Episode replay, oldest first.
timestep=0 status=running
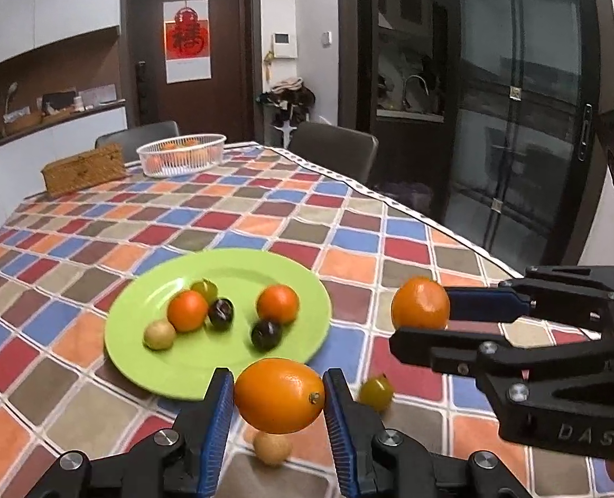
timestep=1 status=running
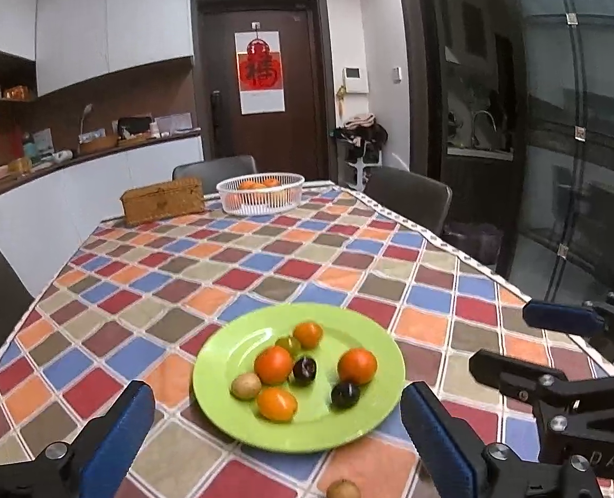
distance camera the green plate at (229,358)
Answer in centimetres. Approx. 33.5cm
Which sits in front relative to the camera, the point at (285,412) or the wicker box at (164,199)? The point at (285,412)
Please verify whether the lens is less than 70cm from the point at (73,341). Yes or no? Yes
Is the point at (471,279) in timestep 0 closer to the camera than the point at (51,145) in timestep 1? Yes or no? Yes
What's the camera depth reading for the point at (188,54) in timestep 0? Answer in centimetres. Approx. 196.8cm
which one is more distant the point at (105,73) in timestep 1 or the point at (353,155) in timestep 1 The point at (353,155) in timestep 1
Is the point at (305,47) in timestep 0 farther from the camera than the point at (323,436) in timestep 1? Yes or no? Yes
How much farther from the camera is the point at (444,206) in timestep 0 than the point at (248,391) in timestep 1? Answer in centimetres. 125.6cm
